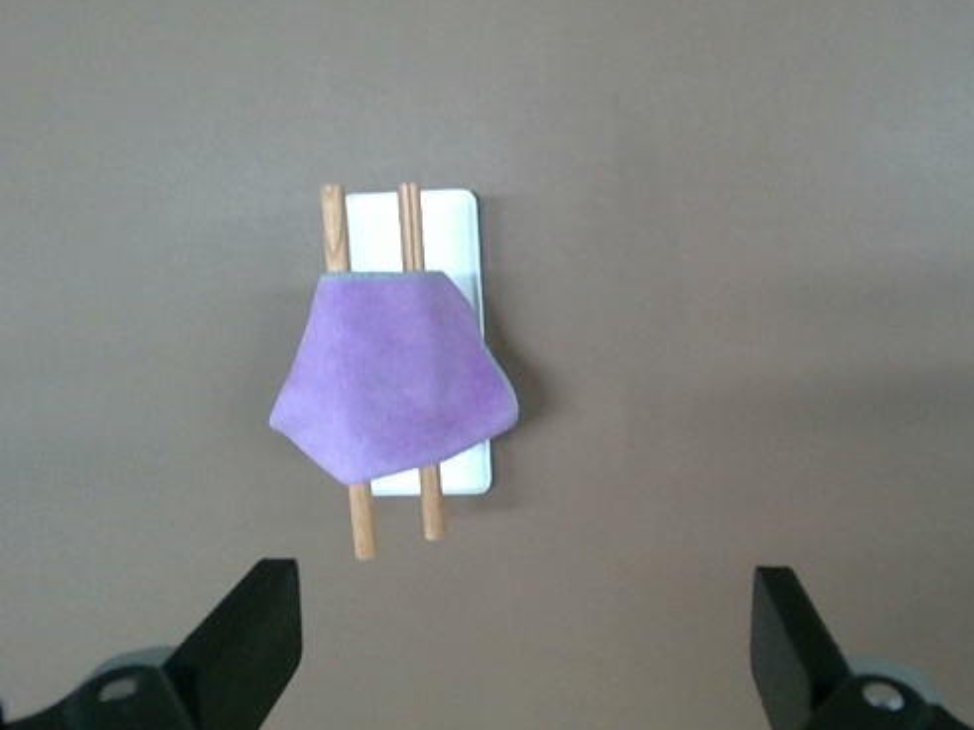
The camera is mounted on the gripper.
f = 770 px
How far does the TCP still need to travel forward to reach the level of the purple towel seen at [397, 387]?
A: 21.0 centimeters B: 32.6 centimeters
B
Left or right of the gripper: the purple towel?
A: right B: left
B
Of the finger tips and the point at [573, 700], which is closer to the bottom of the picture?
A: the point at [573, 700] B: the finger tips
A
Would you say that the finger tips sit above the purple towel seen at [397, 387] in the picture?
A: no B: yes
A
